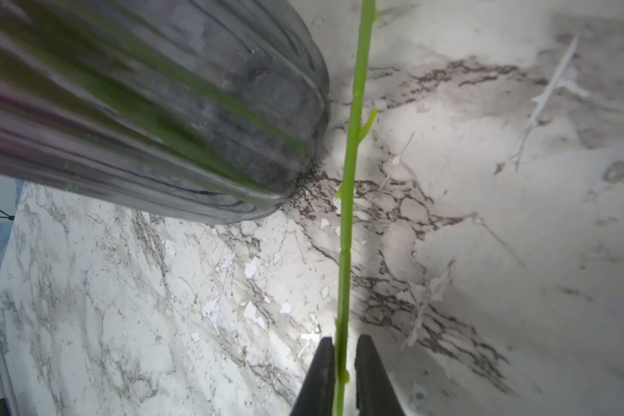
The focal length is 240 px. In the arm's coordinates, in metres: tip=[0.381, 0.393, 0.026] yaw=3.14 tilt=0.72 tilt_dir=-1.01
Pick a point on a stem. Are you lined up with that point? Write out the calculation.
Stem: pixel (345, 267)
Spot straight below the gripper: (346, 346)
Offset right in the image ≈ -0.002 m
Offset up in the image ≈ 0.030 m
Image right, in the arm's axes = (cos(yaw), sin(yaw)) = (cos(3.14), sin(3.14)) = (-1.000, 0.002)
Image up, in the arm's axes = (-sin(yaw), cos(yaw)) = (-0.002, -1.000)
Move = offset right × image right + offset up × image up = -0.002 × (-1.000, 0.002) + 0.030 × (-0.002, -1.000) = (0.002, -0.030) m
Target = tip + move = (0.381, 0.393) + (0.002, -0.030) = (0.383, 0.363) m
Distance to move = √(0.002² + (-0.030)²) = 0.030 m
Lined up (within 0.02 m)? 0.030 ≥ 0.02, so no
